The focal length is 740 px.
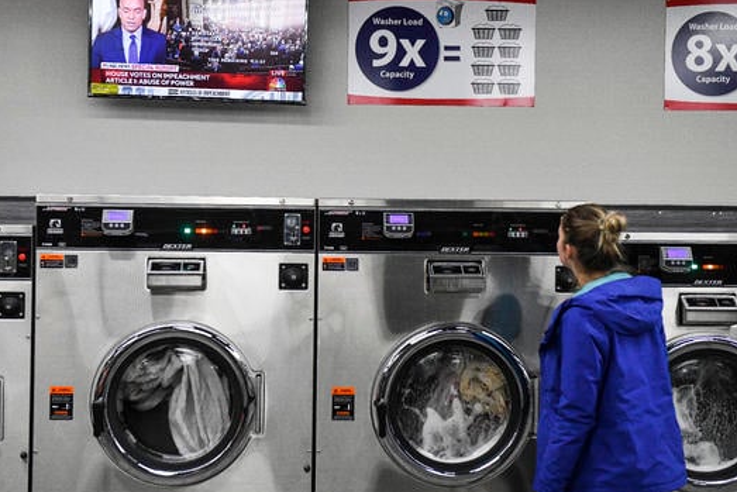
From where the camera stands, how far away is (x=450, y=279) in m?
2.82

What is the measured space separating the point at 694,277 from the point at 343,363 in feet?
4.62

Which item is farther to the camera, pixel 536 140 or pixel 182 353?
pixel 536 140

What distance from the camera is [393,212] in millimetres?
2841

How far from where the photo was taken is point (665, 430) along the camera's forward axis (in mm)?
2063

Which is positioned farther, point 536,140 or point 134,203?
point 536,140

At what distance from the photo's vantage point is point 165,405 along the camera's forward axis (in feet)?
9.31

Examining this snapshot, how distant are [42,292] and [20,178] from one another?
3.45 ft

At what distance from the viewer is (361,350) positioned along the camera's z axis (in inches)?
111

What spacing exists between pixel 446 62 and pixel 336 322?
1509 millimetres

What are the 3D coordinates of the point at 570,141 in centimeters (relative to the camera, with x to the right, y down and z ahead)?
(100, -52, 369)

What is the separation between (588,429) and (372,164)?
1970mm

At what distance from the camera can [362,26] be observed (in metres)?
3.61

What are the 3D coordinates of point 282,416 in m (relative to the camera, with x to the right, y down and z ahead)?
(-0.32, 0.64, 2.80)

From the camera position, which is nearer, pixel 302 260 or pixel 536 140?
pixel 302 260

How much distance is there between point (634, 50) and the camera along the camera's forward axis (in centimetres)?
369

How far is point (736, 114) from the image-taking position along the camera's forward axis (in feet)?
12.2

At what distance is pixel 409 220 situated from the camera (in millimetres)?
2840

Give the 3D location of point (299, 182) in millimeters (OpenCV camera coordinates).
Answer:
(-337, -309, 3623)

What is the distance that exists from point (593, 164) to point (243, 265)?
6.20ft

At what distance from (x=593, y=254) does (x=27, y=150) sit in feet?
8.98
